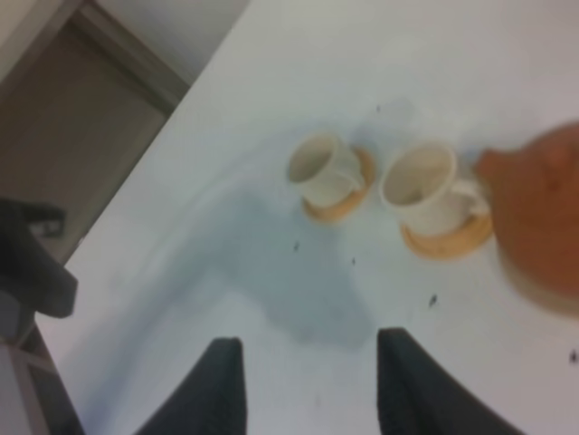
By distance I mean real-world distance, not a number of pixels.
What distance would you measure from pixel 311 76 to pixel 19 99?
896mm

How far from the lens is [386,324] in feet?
1.147

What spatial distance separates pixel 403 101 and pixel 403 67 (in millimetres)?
39

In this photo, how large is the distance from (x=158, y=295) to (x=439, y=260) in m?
0.298

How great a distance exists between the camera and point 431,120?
410 mm

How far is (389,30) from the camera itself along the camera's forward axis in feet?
1.650

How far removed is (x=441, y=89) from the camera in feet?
1.376

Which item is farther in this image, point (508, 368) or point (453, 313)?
point (453, 313)

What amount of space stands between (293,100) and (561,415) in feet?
1.610

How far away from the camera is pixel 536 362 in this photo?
97 millimetres

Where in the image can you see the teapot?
(543, 207)

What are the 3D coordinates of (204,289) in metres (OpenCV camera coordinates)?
(-0.079, 0.064, 0.497)

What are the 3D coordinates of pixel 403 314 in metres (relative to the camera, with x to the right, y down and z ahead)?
(0.069, 0.059, 0.345)

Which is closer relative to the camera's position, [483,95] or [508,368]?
[508,368]

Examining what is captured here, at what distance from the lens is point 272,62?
622 millimetres

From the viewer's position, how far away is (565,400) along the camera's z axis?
0.087 metres

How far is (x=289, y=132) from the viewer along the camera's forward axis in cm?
53.1

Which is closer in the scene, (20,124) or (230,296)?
(230,296)
